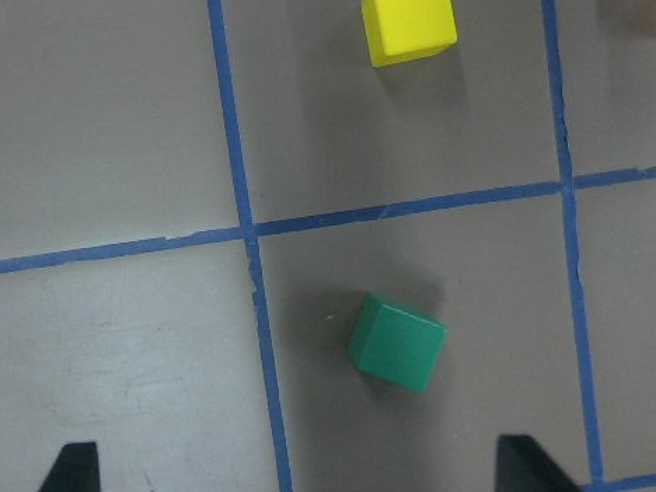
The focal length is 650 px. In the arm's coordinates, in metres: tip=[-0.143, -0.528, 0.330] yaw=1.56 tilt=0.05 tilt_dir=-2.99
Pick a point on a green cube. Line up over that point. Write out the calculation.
Green cube: pixel (395, 342)
Where the gripper would land: (262, 268)
Gap right in the picture ~ 0.090 m
Gap up in the picture ~ -0.045 m
Picture right, in the arm's axes = (cos(yaw), sin(yaw)) = (cos(1.56), sin(1.56)) = (0.011, 1.000)
Picture up, in the arm's axes = (-sin(yaw), cos(yaw)) = (-1.000, 0.011)
Move = gap right * picture right + gap up * picture up = 0.090 * (0.011, 1.000) + (-0.045) * (-1.000, 0.011) = (0.046, 0.090) m
Target = tip + move = (-0.143, -0.528) + (0.046, 0.090) = (-0.097, -0.438) m
Length of the move = sqrt(0.046**2 + 0.090**2) = 0.101 m
Lined up before moving (within 0.02 m)? 0.101 >= 0.02, so no
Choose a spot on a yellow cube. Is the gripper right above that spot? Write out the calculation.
Yellow cube: pixel (408, 10)
Where the gripper would land: (262, 268)
Gap right in the picture ~ 0.097 m
Gap up in the picture ~ 0.180 m
Picture right, in the arm's axes = (cos(yaw), sin(yaw)) = (cos(1.56), sin(1.56)) = (0.011, 1.000)
Picture up, in the arm's axes = (-sin(yaw), cos(yaw)) = (-1.000, 0.011)
Move = gap right * picture right + gap up * picture up = 0.097 * (0.011, 1.000) + 0.180 * (-1.000, 0.011) = (-0.179, 0.099) m
Target = tip + move = (-0.143, -0.528) + (-0.179, 0.099) = (-0.322, -0.429) m
Length of the move = sqrt((-0.179)**2 + 0.099**2) = 0.205 m
Lined up (within 0.02 m)? 0.205 >= 0.02, so no
